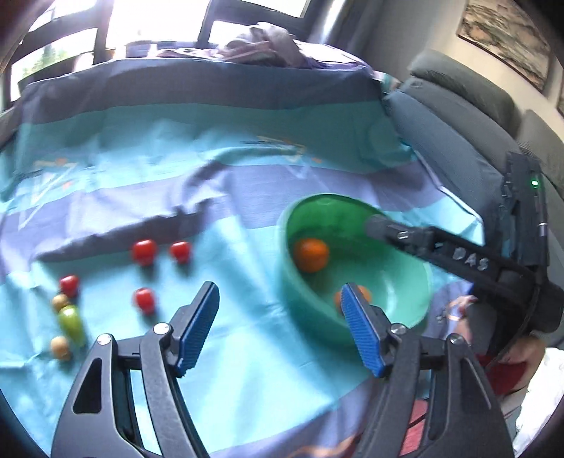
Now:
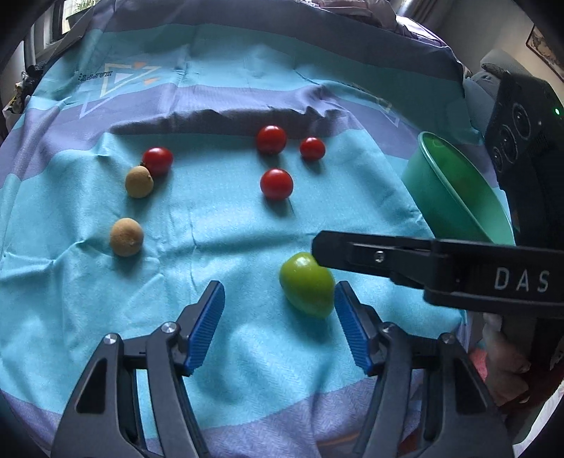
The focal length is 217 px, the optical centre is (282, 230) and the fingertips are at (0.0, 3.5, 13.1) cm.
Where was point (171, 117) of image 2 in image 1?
[71, 246]
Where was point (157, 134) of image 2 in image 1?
[66, 261]
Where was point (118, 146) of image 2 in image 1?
[45, 273]
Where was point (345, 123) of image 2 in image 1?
[215, 213]
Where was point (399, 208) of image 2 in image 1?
[257, 304]
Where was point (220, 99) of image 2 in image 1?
[112, 209]
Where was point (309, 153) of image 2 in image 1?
[177, 258]
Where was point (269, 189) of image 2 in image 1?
[139, 306]
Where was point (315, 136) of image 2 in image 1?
[183, 238]
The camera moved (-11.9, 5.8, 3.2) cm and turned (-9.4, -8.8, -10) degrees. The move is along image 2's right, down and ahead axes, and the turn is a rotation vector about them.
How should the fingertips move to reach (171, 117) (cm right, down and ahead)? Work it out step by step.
In image 1: (71, 246)
Lens distortion: too large to triangulate
Estimated depth: about 17.5 cm
Right of the camera: about -11.2 cm
Down from the camera: about -11.4 cm
From the fingertips = (right, down, depth) - fingertips = (-11.2, -11.4, 17.5) - (0.0, 3.5, 13.1) = (-11.2, -14.9, 4.4) cm
Between the fingers? no
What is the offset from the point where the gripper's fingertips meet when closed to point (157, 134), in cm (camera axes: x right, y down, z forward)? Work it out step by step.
In image 1: (66, 261)
Lens distortion: too large to triangulate
Estimated depth: about 17.2 cm
Right of the camera: about -12.4 cm
Down from the camera: about -9.6 cm
From the fingertips = (right, down, depth) - fingertips = (-12.4, -9.6, 17.2) - (0.0, 3.5, 13.1) = (-12.4, -13.1, 4.1) cm
Between the fingers? no
